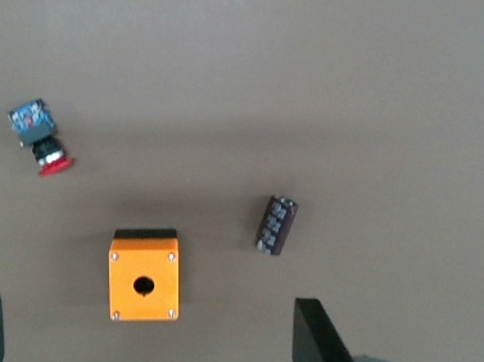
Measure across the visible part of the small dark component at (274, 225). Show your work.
Physical size ≈ 6.7 cm
Opposite edges: (264, 252), (286, 197)
Size in pixels = √((286 − 264)² + (252 − 197)²) = 59 px
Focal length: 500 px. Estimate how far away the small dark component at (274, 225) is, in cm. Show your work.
Distance from the camera = focal length × physical size / size in pixels = 500 × 6.7 / 59 = 56.8 cm
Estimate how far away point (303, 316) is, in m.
0.137
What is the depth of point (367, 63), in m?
0.545
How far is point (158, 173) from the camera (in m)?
0.560
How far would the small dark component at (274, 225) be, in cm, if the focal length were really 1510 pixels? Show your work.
Distance from the camera = focal length × physical size / size in pixels = 1510 × 6.7 / 59 = 171.5 cm
